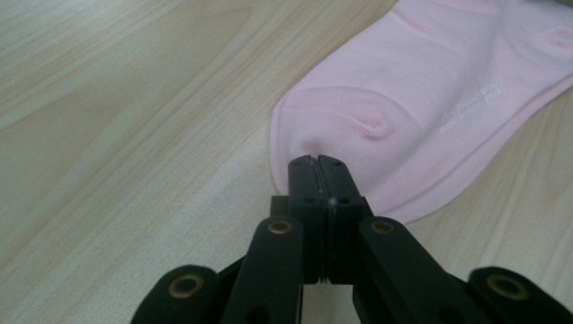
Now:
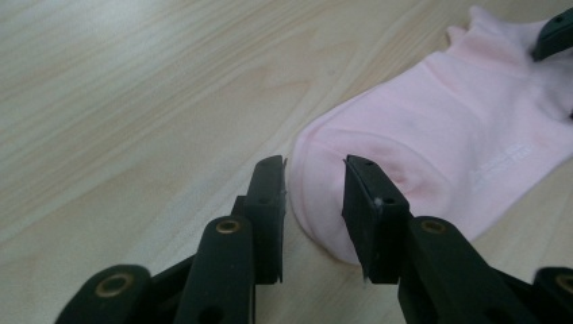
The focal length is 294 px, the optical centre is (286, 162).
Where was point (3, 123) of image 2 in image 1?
out of view
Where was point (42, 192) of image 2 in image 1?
out of view
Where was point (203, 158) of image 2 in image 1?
[144, 83]
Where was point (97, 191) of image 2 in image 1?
[37, 115]
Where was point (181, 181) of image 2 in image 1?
[122, 104]
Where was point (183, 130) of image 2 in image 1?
[122, 57]
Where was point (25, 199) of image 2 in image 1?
out of view
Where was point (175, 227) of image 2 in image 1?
[117, 146]
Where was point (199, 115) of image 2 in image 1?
[139, 43]
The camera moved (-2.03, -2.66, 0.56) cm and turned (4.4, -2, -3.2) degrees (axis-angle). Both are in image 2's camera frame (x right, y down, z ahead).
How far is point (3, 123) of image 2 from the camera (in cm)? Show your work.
Match in image 1: out of view, so can't triangulate
Depth by eye ≈ 12.4 cm
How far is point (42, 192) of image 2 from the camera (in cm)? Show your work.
Match in image 1: out of view, so can't triangulate
Depth by eye ≈ 11.4 cm
